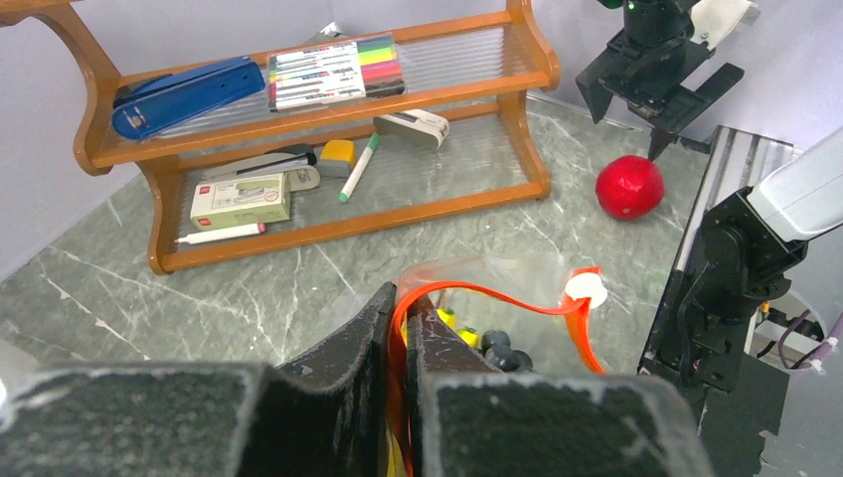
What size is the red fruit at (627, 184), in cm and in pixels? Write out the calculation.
Real size ~ 7.1 cm
Edge pixels: (615, 159), (643, 215)
Size in pixels = sqrt((643 - 615)**2 + (215 - 159)**2) = 63 px
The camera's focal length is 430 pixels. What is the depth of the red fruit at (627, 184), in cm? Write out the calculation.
Distance from the camera = focal length * real size / size in pixels = 430 * 7.1 / 63 = 48.5 cm
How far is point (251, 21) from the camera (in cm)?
70.8
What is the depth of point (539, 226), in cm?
53.4
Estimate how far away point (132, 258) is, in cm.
54.5
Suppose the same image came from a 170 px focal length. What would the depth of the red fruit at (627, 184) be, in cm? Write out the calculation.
Distance from the camera = focal length * real size / size in pixels = 170 * 7.1 / 63 = 19.2 cm
